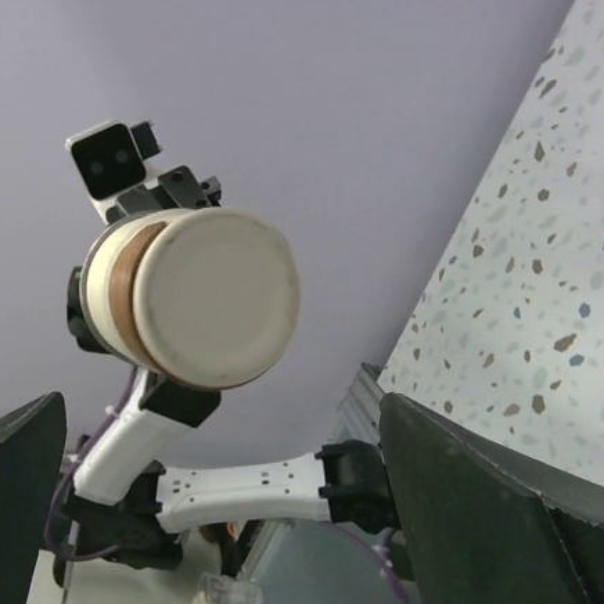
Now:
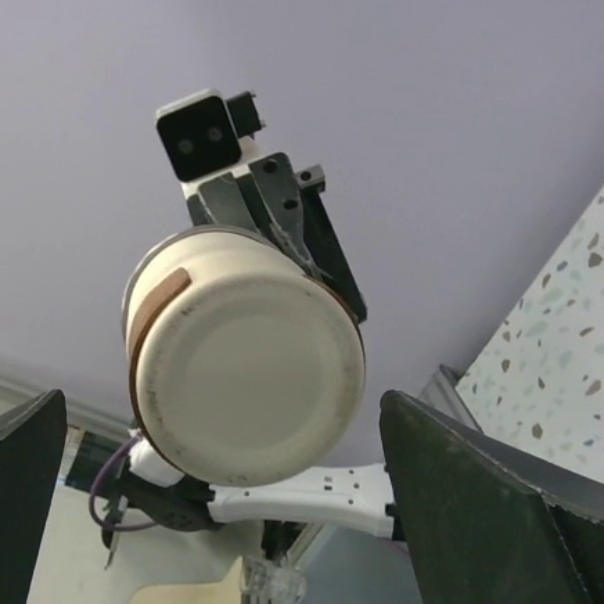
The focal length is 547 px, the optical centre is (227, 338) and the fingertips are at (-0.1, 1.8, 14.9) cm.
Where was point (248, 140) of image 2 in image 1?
[150, 162]
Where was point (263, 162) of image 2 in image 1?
[171, 174]
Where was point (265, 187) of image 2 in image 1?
[176, 193]
